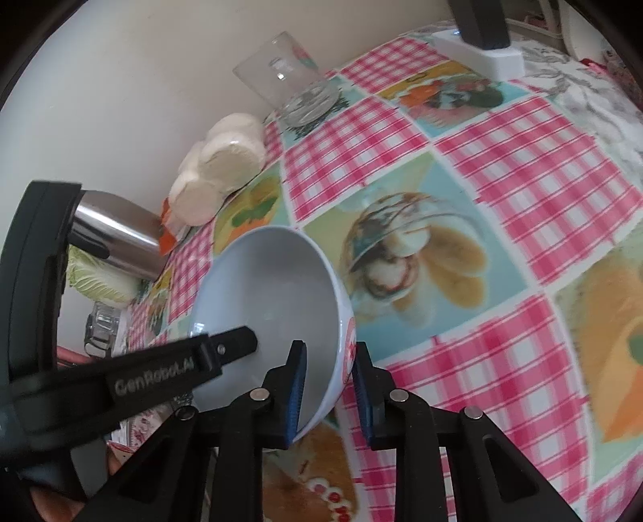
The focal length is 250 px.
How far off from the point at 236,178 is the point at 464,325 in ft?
0.910

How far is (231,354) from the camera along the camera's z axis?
12.1cm

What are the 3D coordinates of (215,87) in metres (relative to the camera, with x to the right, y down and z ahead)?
(-0.193, -0.343, 0.299)

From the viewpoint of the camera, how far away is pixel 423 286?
12.5 cm

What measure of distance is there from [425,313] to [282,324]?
77 millimetres

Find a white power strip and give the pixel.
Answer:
(482, 52)

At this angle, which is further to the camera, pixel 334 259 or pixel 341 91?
pixel 341 91

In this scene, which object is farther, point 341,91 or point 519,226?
point 341,91

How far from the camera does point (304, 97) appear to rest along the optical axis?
225 mm

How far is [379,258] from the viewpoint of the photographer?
0.476 ft

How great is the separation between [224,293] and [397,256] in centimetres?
10.9

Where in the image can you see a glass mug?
(285, 84)

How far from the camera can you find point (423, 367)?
111mm

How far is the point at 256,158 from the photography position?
0.817 ft

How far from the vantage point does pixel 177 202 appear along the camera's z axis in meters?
0.260

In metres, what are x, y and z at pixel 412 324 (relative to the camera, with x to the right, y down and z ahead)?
(0.045, 0.022, 0.122)

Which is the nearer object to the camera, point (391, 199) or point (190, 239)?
point (391, 199)

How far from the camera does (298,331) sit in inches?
5.03

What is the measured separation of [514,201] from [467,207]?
0.099 ft
